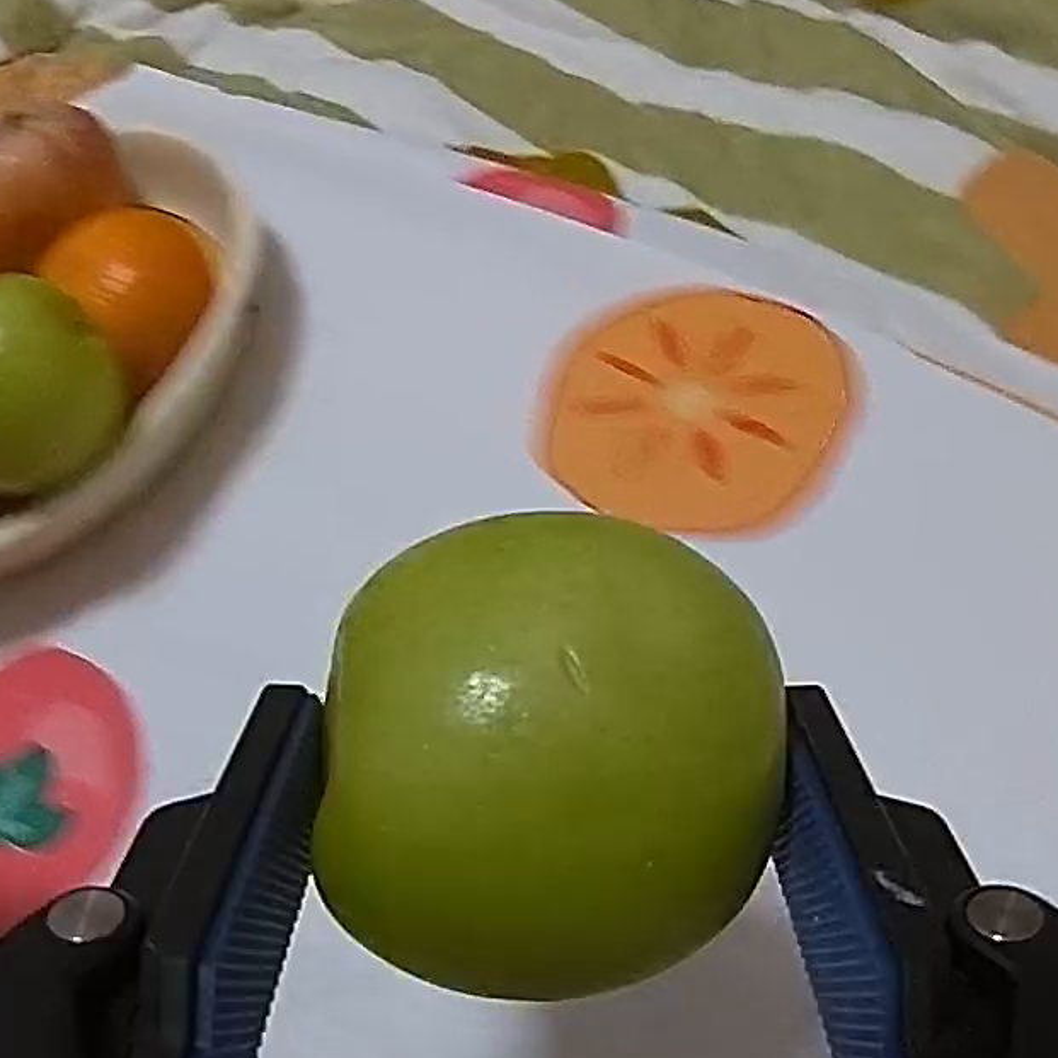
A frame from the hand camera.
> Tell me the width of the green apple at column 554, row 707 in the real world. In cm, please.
4.6cm
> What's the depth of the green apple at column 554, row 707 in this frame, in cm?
8.9cm
